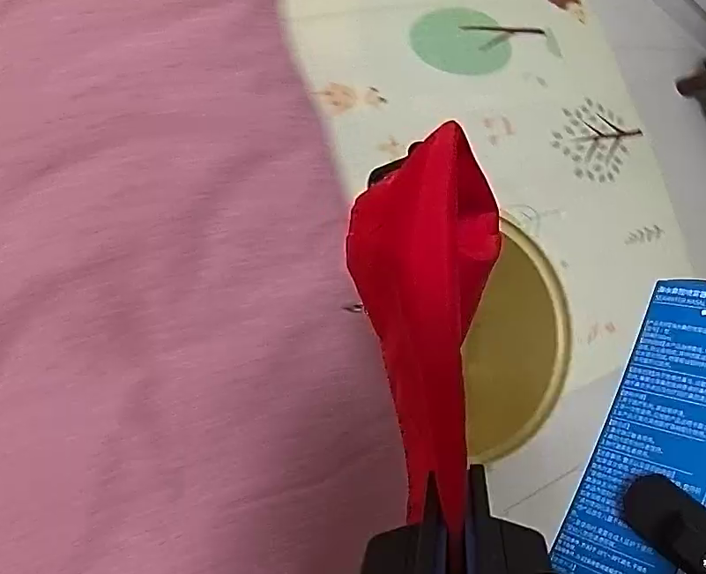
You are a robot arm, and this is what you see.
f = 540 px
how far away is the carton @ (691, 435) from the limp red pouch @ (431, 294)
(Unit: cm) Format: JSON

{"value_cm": 11.3}

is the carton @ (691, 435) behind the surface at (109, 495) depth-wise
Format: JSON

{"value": false}

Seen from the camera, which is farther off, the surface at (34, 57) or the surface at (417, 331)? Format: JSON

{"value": "surface at (34, 57)"}

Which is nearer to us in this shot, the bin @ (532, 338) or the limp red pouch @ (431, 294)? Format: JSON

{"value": "limp red pouch"}

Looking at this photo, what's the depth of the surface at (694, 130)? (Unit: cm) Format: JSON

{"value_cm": 109.6}

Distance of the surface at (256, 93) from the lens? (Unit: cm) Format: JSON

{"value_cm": 27.2}

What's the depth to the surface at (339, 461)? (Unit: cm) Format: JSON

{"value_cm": 24.5}

